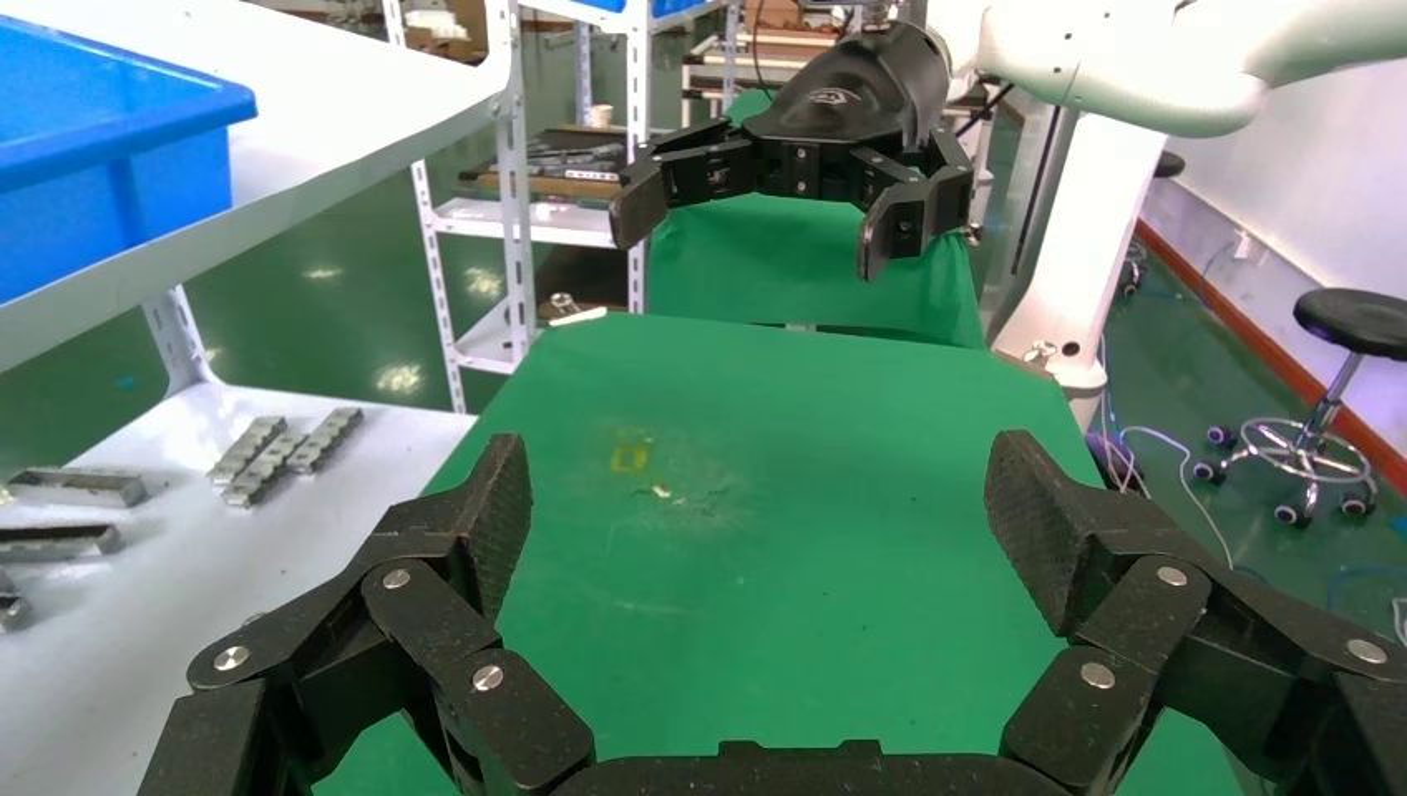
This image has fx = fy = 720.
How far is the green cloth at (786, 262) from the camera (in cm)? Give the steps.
Actual size ≈ 54.8 cm
Endpoints: (651, 248), (971, 282)
Apparent size = sqrt((971 - 651)^2 + (282 - 248)^2) = 322 px
Distance = focal length * actual size / apparent size = 720 * 54.8 / 322 = 122.5 cm
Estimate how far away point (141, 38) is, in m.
0.588
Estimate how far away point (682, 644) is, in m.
0.477
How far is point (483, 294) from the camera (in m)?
2.502
